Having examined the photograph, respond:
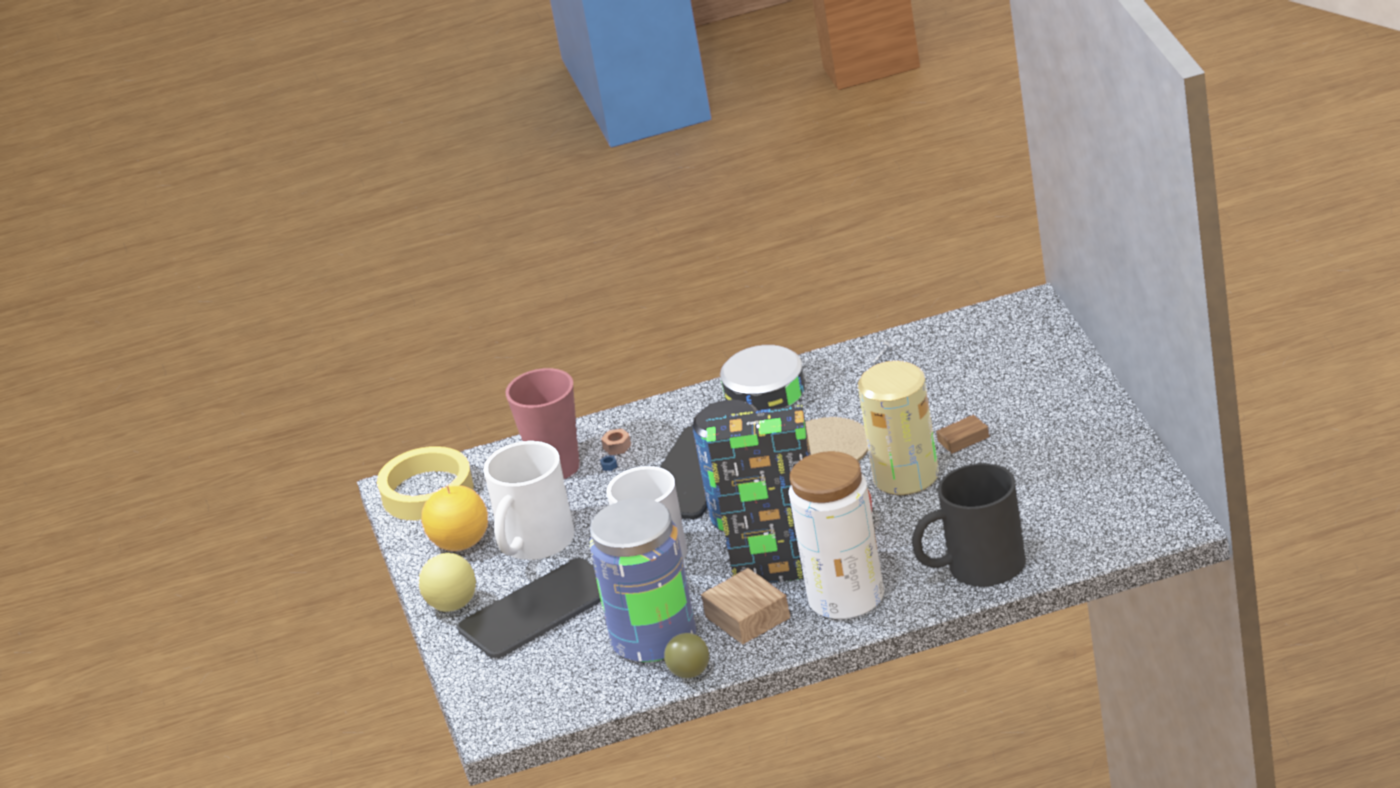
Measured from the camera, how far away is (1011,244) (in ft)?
19.55

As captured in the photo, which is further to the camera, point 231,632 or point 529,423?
point 231,632

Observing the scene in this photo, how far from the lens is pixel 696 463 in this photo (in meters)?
4.15

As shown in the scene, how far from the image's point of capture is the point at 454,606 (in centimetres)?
399.3

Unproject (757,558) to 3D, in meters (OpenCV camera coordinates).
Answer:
(0.056, 0.159, 3.954)

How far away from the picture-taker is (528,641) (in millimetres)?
3950

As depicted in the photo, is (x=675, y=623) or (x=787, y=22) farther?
(x=787, y=22)

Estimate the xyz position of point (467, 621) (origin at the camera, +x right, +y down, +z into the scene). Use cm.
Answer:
(-22.7, 22.2, 398.3)

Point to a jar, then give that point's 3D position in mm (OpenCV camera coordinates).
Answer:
(835, 535), at (128, 133, 3843)

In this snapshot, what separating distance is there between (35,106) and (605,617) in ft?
10.29

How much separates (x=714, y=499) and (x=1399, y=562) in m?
1.46

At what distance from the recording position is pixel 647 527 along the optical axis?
383.7 cm

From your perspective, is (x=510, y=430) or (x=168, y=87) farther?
(x=168, y=87)

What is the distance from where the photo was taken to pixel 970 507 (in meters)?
3.87

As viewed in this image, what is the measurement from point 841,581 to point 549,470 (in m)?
0.37

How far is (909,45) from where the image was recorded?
6399mm

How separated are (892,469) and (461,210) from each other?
2341 millimetres

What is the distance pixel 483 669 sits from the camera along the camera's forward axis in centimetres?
392.9
